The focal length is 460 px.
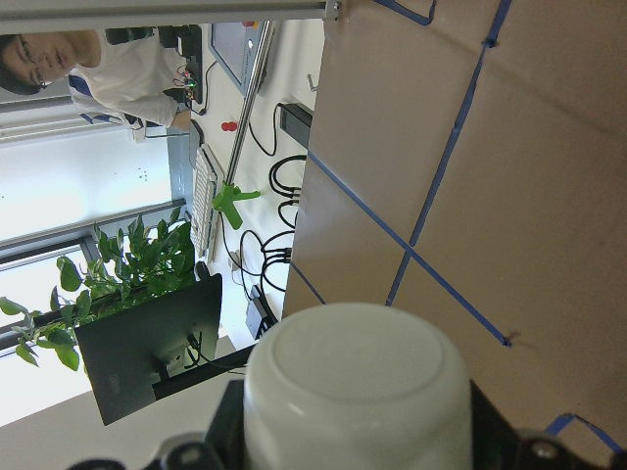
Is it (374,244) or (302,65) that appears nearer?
(374,244)

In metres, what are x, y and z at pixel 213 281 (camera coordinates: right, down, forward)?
(-0.233, 0.106, 1.037)

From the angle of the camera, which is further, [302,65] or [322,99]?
[302,65]

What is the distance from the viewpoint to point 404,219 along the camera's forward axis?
0.565 m

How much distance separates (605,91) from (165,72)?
1.404 metres

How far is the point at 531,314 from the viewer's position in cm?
44.6

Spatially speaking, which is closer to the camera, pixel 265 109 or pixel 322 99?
pixel 322 99

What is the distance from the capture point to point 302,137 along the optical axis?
31.45 inches

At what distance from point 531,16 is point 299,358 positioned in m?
0.376

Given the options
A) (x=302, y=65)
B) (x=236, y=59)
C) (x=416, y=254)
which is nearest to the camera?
(x=416, y=254)

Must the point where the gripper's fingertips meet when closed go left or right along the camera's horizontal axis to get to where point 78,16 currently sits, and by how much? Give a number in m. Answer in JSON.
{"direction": "left", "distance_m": 0.220}

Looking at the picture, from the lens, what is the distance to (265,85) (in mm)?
901

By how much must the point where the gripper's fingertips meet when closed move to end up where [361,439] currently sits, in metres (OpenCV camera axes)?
(-0.002, -0.015, -0.066)

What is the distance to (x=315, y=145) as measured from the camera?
68.2 centimetres

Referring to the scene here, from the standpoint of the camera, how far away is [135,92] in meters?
1.474

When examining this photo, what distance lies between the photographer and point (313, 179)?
0.717m

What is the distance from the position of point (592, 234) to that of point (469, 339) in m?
0.200

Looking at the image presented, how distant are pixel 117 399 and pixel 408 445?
47.43 inches

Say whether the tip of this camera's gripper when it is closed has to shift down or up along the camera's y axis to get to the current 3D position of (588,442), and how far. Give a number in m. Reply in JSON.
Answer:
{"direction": "down", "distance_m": 0.141}

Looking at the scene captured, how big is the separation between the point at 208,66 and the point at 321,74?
1.911ft

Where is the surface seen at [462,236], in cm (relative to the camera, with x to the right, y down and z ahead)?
(15.9, 0.2, 49.3)

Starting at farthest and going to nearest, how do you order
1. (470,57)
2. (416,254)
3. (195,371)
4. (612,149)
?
1. (195,371)
2. (416,254)
3. (470,57)
4. (612,149)

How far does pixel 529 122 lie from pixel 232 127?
78.2 cm

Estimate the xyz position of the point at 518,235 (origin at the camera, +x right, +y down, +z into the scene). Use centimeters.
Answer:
(19.4, 0.0, 43.4)

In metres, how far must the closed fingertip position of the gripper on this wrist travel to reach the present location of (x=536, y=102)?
0.331

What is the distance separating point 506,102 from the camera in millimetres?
407

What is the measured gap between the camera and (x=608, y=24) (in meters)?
0.323
